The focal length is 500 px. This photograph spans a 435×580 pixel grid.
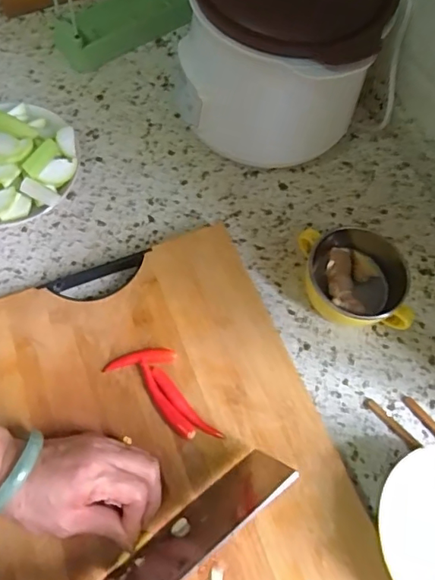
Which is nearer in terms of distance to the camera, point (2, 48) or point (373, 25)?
point (373, 25)

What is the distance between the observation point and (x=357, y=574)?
1.482 ft

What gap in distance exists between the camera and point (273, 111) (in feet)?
1.664

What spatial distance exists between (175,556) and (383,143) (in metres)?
0.501

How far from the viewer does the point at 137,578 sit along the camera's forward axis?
42.3 centimetres

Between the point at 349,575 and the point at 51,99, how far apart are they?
593mm

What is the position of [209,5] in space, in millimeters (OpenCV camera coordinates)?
(-8, -263, 425)

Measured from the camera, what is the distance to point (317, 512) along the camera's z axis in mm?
463

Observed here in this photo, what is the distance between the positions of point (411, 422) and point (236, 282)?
8.13 inches

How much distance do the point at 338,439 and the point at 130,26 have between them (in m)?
0.583

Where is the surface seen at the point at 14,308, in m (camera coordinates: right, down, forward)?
(-0.203, 0.014, 0.495)

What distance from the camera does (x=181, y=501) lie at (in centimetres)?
45.3

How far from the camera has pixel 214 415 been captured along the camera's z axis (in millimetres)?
480

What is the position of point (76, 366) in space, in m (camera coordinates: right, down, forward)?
(-0.134, 0.066, 0.482)

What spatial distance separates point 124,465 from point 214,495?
3.50 inches

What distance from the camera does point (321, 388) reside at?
1.715 ft

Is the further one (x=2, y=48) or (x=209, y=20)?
(x=2, y=48)

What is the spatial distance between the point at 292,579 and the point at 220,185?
1.252 feet

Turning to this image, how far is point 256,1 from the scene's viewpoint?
0.429 metres

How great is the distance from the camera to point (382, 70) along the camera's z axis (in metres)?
0.609
